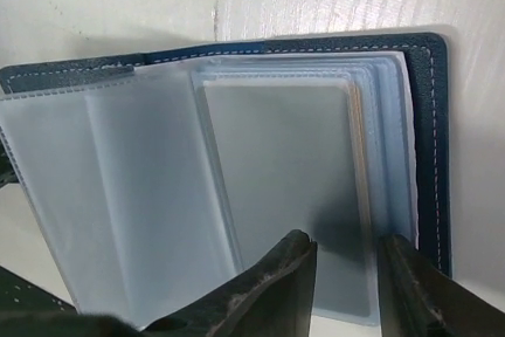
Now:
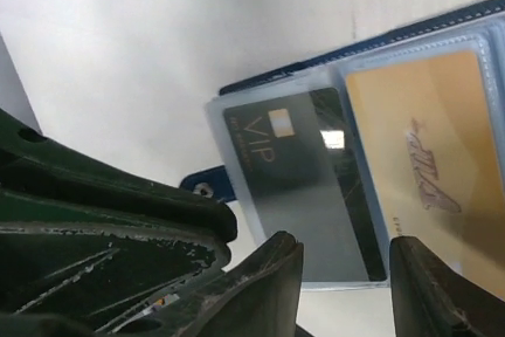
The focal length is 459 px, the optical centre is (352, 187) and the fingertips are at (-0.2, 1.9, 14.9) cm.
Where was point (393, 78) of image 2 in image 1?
[266, 95]
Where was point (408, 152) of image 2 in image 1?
[273, 169]
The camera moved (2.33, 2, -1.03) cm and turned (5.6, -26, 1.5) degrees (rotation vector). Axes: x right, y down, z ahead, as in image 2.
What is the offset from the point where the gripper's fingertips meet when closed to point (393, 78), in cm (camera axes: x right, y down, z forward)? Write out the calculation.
Same point in image 1: (266, 95)
Lens distortion: small
Corrected for the turn = (266, 95) rotated by (-5.6, 26, -1.5) degrees = (476, 140)
Parallax in x = 476 - 393 = 83 px
Pixels from centre = 476 - 352 = 124 px
Depth = (focal length × move right - pixels from centre × move ahead) / parallax = (459 × 2.33 - 124 × (-1.03)) / 83 = (1069.47 - (-127.72)) / 83 = 1197.19 / 83 = 14.4 cm
Right of the camera = (x - centre x) × depth / focal length = (393 - 352) × 14.4 / 459 = 1.3 cm
Down from the camera = (y - centre y) × depth / focal length = (78 - 187) × 14.4 / 459 = -3.4 cm
Offset = (right, down, depth) - fingertips = (1.3, -3.4, 14.4) - (-0.2, 1.9, 14.9) = (1.5, -5.3, -0.5) cm
Would closing now pinch that exact spot? no
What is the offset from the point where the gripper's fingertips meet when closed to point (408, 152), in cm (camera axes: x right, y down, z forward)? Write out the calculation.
Same point in image 1: (273, 169)
Lens distortion: small
Corrected for the turn = (273, 169) rotated by (-5.6, 26, -1.5) degrees = (486, 214)
Parallax in x = 486 - 408 = 78 px
Pixels from centre = 486 - 352 = 134 px
Depth = (focal length × move right - pixels from centre × move ahead) / parallax = (459 × 2.33 - 134 × (-1.03)) / 78 = (1069.47 - (-138.02)) / 78 = 1207.49 / 78 = 15.5 cm
Right of the camera = (x - centre x) × depth / focal length = (408 - 352) × 15.5 / 459 = 1.9 cm
Down from the camera = (y - centre y) × depth / focal length = (152 - 187) × 15.5 / 459 = -1.2 cm
Offset = (right, down, depth) - fingertips = (1.9, -1.2, 15.5) - (-0.2, 1.9, 14.9) = (2.1, -3.1, 0.6) cm
Would closing now pinch that exact spot? no
